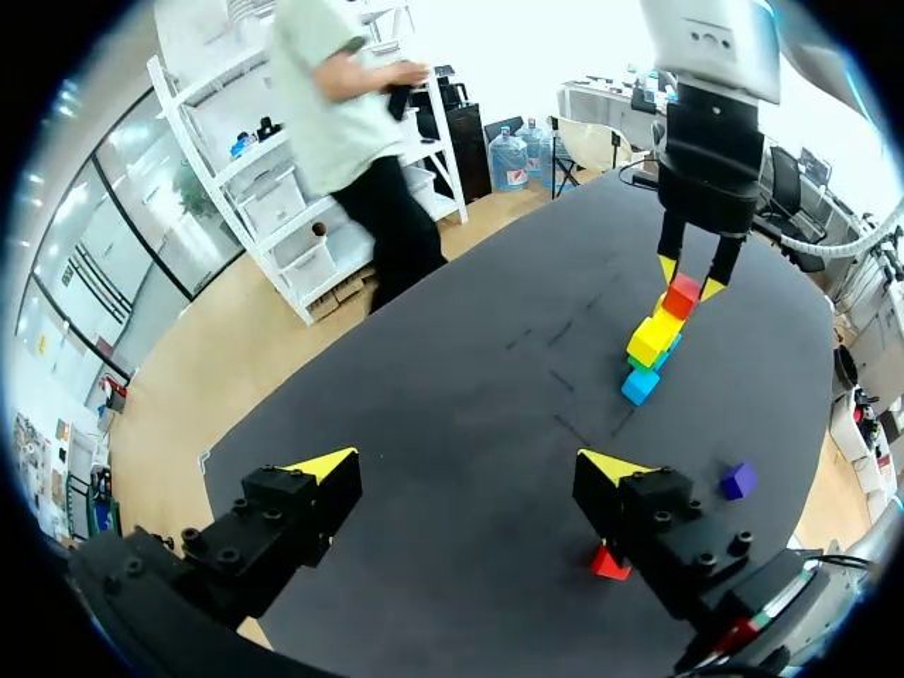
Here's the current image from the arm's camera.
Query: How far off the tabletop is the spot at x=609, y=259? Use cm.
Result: 0.0
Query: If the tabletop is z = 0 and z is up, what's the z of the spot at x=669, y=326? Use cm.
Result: 8.9
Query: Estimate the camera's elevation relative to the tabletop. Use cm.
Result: 30.9
